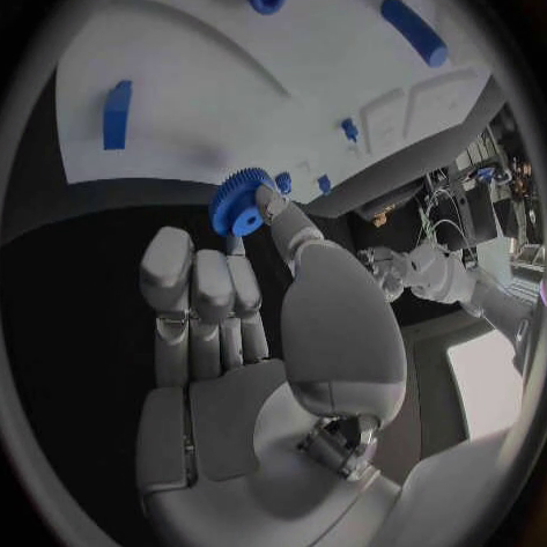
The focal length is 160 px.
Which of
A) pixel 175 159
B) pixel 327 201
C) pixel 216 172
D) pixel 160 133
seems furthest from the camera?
pixel 327 201

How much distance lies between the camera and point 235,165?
15.1 cm

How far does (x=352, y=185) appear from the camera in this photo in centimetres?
34.1

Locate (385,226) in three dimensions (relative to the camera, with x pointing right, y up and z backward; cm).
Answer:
(177.1, 59.3, -206.2)

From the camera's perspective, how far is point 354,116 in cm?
12.0

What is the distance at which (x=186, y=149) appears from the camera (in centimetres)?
10.3

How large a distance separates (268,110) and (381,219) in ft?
7.016

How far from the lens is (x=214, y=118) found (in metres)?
0.089

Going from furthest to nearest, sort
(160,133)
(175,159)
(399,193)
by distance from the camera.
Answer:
(399,193) → (175,159) → (160,133)

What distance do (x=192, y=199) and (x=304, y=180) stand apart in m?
0.174

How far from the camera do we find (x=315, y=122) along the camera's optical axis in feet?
0.402

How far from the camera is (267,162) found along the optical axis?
0.164 meters

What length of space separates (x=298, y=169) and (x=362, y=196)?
0.397 meters

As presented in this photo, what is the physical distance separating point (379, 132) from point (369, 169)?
0.144 meters

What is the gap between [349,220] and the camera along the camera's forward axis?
7.890 ft

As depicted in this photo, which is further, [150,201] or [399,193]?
[399,193]

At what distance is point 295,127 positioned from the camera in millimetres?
124

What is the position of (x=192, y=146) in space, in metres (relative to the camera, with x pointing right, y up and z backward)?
(-0.067, 0.085, -0.103)

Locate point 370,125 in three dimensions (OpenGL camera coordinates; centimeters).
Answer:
(11.5, 13.8, -13.1)

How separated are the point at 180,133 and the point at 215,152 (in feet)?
0.127

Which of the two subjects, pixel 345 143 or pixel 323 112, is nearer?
pixel 323 112

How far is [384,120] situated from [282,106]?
0.131 meters

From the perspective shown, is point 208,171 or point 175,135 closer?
point 175,135
